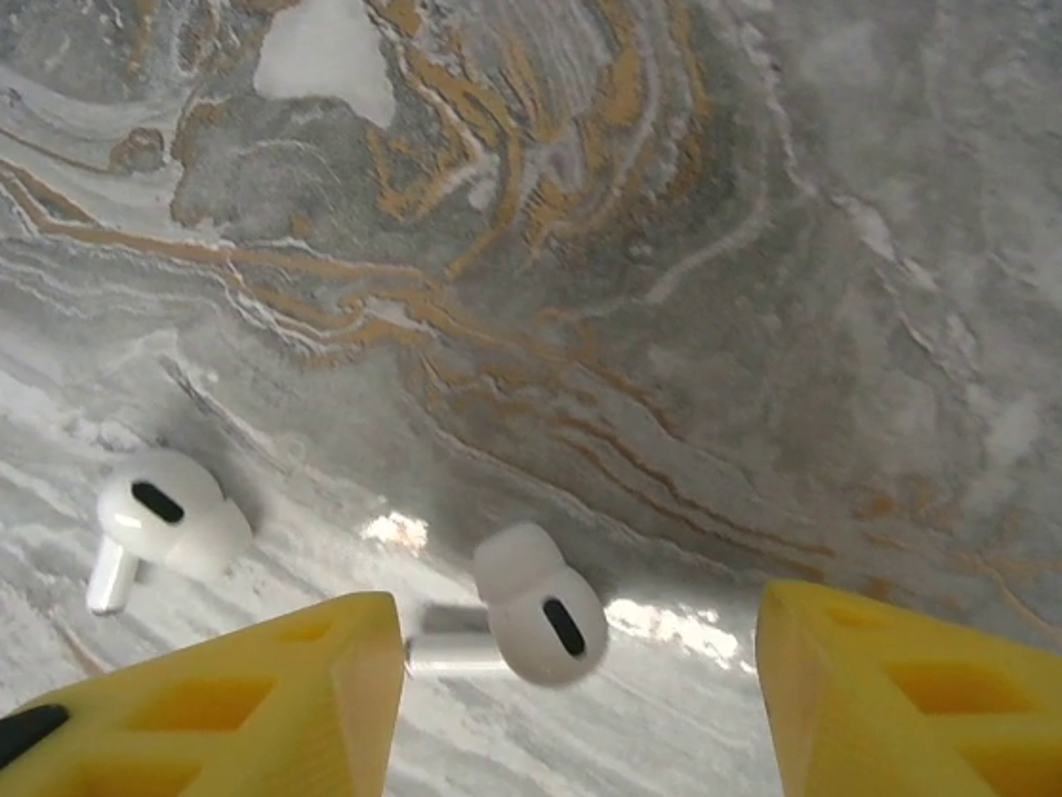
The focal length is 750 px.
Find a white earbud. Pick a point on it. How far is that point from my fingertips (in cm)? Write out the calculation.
Where the fingertips would meet: pixel (579, 622), depth ≈ 9.3 cm
White earbud: pixel (168, 515), depth ≈ 10.6 cm
Ahead = object depth − fingertip depth = 10.6 − 9.3 = 1.3 cm
Right of the fingertips ≈ -5.9 cm
Down from the fingertips ≈ -1.0 cm
Total distance = √(ahead² + right² + down²) = √(1.3² + (-5.9)² + (-1.0)²) = 6.1 cm
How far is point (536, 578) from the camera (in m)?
0.102
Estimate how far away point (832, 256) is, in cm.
9.6
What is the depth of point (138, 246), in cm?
11.3
